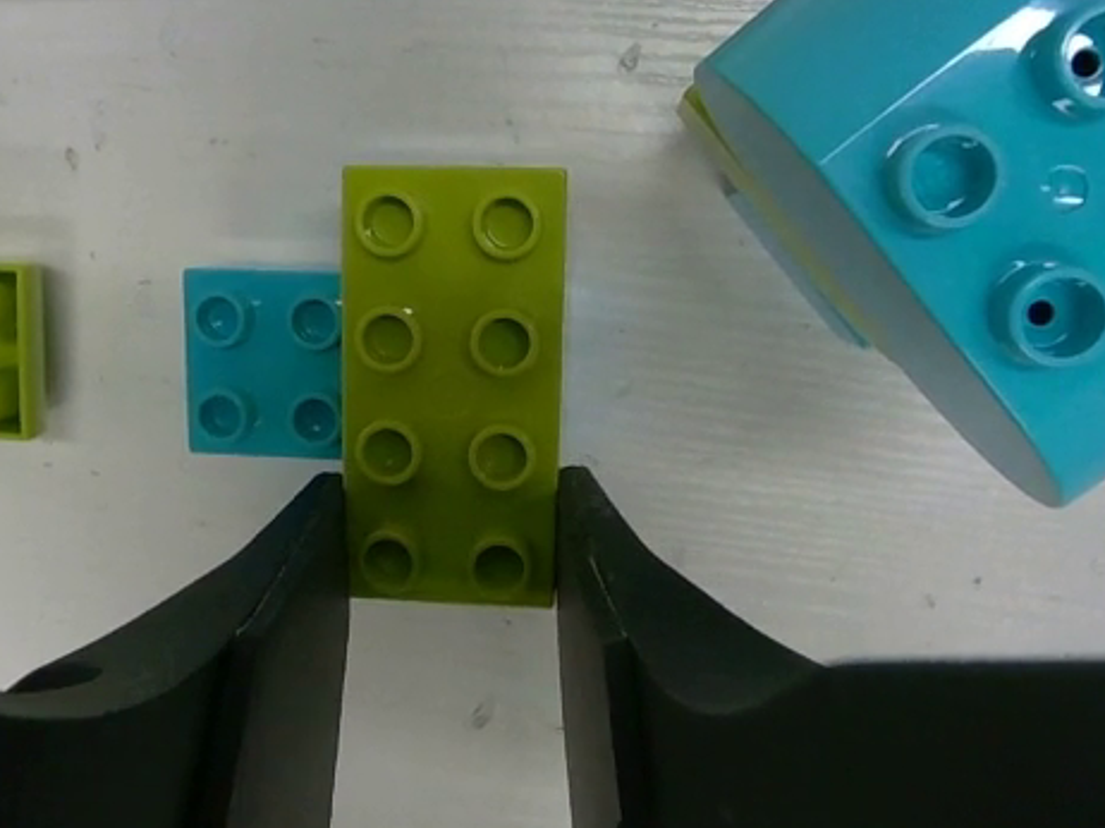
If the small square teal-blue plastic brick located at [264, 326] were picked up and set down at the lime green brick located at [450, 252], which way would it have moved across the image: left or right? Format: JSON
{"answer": "right"}
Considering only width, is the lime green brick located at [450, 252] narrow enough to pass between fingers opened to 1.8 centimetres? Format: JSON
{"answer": false}
